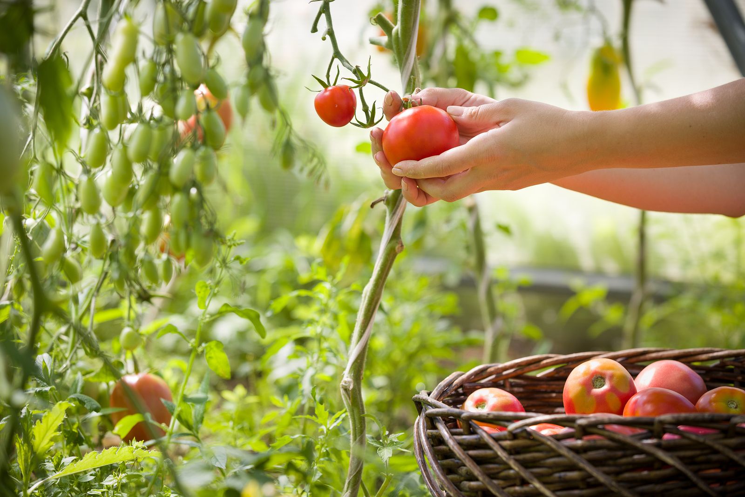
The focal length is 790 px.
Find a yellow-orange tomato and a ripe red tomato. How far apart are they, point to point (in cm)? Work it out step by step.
Yellow-orange tomato: at (657, 403), depth ≈ 73.8 cm
Ripe red tomato: at (419, 134), depth ≈ 75.9 cm
Gap across the image ≈ 33.5 cm
Depth gap = 75.9 − 73.8 = 2.1 cm
Total distance = √(gap across the image² + depth gap²) = √(33.5² + 2.1²) = 33.6 cm
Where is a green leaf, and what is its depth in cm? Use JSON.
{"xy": [56, 99], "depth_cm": 54.7}
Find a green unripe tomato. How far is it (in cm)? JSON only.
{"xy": [189, 58], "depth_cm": 62.6}
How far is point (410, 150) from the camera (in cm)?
76.6
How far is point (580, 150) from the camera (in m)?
0.759
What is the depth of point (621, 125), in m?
0.751
